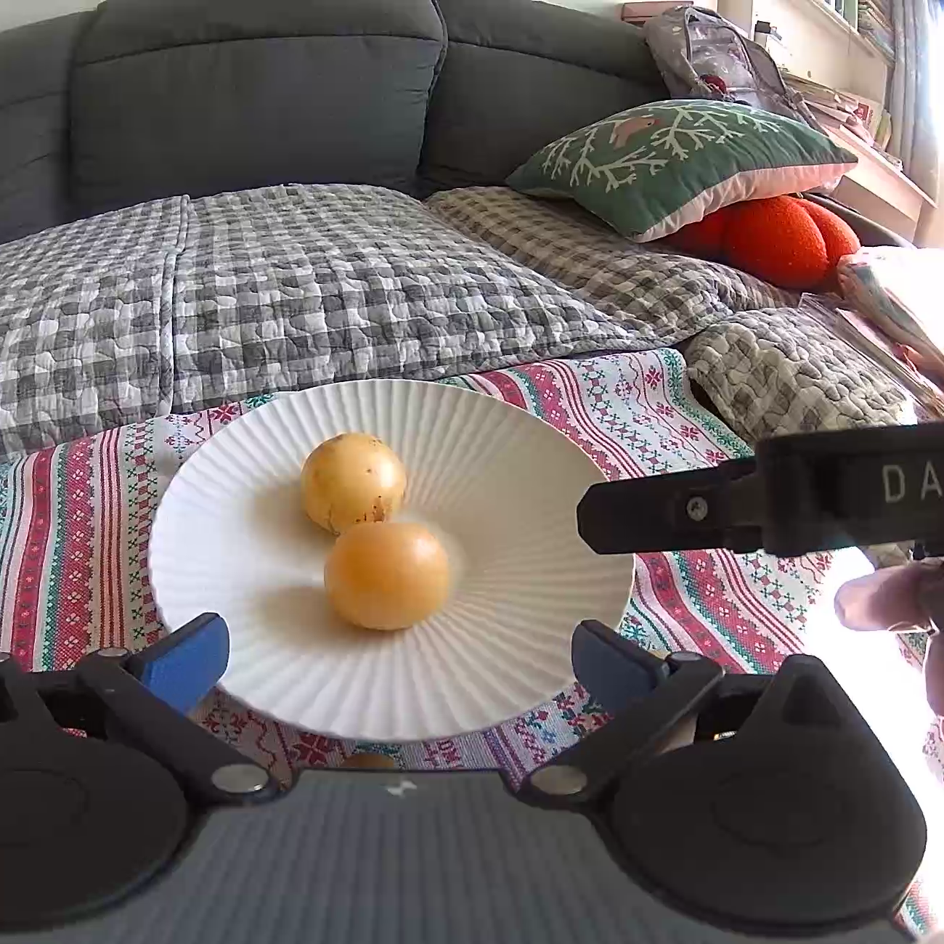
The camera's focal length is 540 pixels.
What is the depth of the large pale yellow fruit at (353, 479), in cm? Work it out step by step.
True span ≈ 4.9 cm
Endpoints: (302, 495), (402, 465)
Span in pixels = √((402 − 302)² + (495 − 465)²) = 104 px
Depth = focal length × true span / span in pixels = 540 × 4.9 / 104 = 25.4 cm
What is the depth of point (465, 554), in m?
0.262
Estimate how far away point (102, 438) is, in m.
0.304
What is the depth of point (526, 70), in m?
0.687
